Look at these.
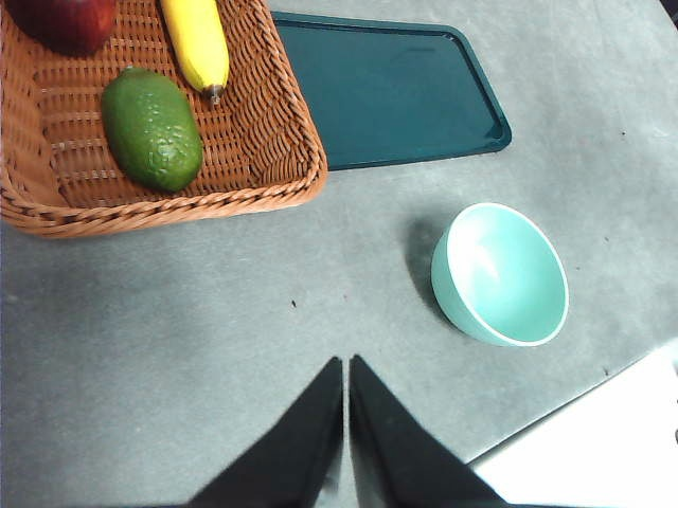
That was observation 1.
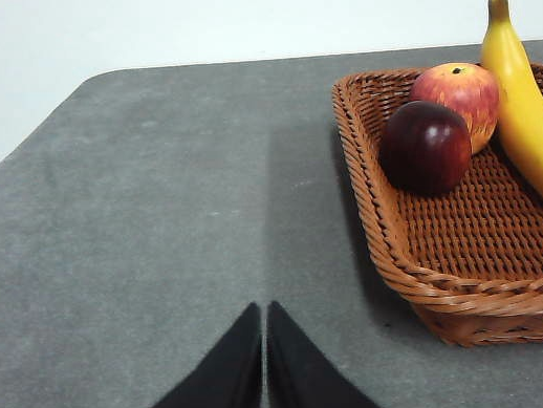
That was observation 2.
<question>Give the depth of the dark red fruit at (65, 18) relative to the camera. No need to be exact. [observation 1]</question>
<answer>300 mm.</answer>
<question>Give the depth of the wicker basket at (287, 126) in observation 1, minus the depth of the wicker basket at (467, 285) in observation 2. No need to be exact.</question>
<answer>142 mm.</answer>
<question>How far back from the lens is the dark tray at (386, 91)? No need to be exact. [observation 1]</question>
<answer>480 mm.</answer>
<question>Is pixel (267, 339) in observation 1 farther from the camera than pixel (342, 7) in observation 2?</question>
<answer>No.</answer>
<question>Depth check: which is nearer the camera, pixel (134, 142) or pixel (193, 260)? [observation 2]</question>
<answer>Pixel (193, 260).</answer>
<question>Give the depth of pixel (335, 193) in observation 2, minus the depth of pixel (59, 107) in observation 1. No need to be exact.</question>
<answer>63 mm.</answer>
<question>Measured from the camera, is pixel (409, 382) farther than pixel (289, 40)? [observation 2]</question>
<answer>No.</answer>
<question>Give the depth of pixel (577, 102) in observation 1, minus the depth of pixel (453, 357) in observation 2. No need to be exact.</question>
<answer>392 mm.</answer>
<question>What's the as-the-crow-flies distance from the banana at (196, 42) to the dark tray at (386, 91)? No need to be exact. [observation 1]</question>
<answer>199 mm.</answer>
